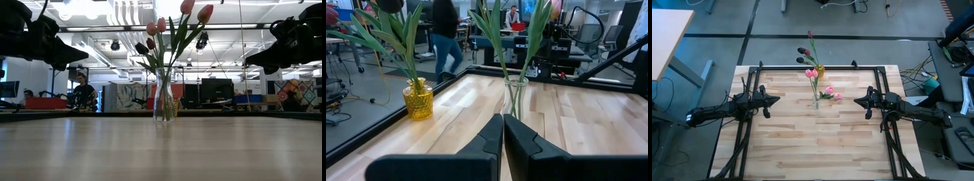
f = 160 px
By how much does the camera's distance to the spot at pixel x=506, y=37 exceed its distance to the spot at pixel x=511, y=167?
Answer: 1002 mm
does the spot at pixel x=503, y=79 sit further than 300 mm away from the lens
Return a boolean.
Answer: True
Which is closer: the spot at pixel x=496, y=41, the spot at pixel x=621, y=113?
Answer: The spot at pixel x=496, y=41
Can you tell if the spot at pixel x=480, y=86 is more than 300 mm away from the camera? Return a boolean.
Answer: True
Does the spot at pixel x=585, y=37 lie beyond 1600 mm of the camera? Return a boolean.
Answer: True
